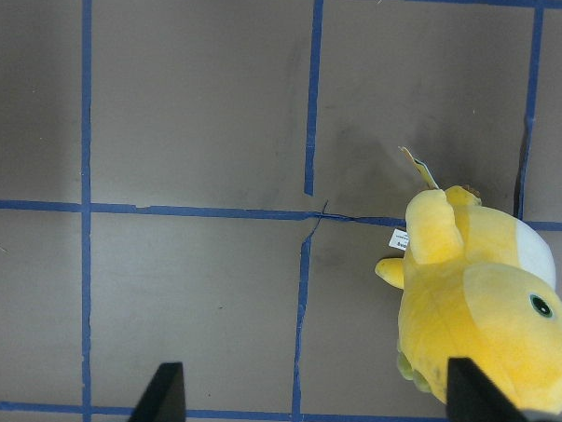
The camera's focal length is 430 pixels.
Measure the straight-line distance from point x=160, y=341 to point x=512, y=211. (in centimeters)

Roughly 41.6 cm

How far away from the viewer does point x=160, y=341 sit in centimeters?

Roughly 48.6 cm

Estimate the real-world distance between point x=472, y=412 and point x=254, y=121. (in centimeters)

Roughly 38.1 cm

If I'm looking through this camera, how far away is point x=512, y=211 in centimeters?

Roughly 47.5 cm

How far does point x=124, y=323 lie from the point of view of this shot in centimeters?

Roughly 48.3 cm

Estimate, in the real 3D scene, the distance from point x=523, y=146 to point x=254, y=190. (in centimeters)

Roughly 29.4 cm

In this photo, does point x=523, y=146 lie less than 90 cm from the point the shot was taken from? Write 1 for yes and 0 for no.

1

